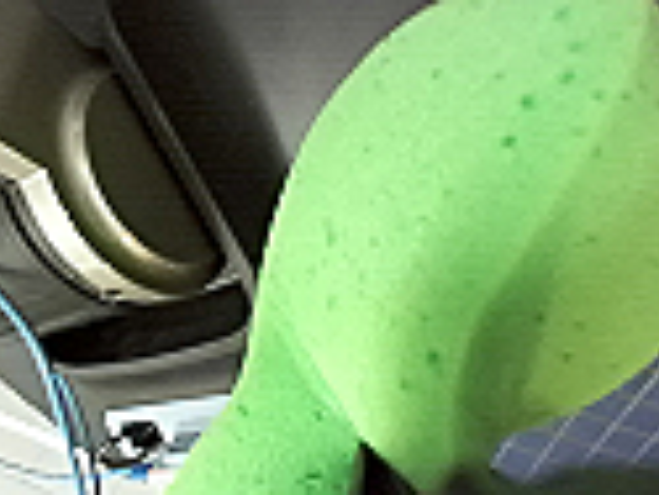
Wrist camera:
Where along the depth axis is point column 81, row 60, counting from the camera? (in mm)
=> It's 202 mm away.
Is point column 229, row 171 nearer to the point the photo was taken from than point column 18, row 365? Yes or no?
=> yes
Tell me the distance from the camera to point column 50, row 39. (in mm)
=> Looks like 193 mm.
What is the distance between the camera and point column 202, row 55? (in mm)
=> The camera is 225 mm from point column 202, row 55.
Distance of point column 239, row 139 from the lens? (in mm)
=> Depth: 237 mm.
